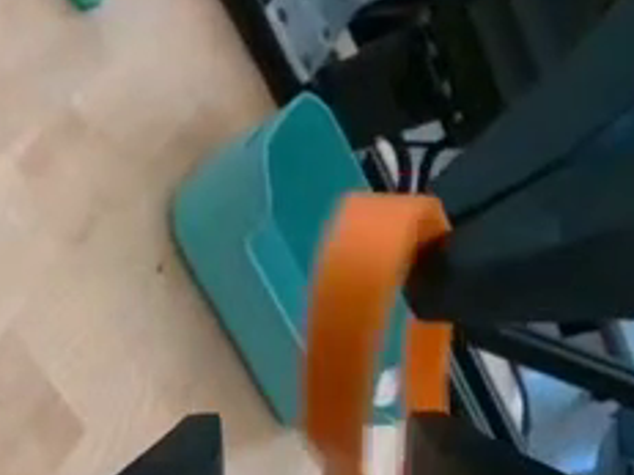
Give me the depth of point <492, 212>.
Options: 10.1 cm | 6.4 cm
10.1 cm
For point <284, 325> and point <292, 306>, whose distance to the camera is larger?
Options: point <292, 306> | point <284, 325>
point <292, 306>
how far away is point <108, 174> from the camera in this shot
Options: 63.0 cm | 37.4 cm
37.4 cm
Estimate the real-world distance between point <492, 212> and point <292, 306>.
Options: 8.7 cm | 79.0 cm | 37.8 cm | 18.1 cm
37.8 cm
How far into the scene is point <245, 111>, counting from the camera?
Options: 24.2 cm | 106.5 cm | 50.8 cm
50.8 cm
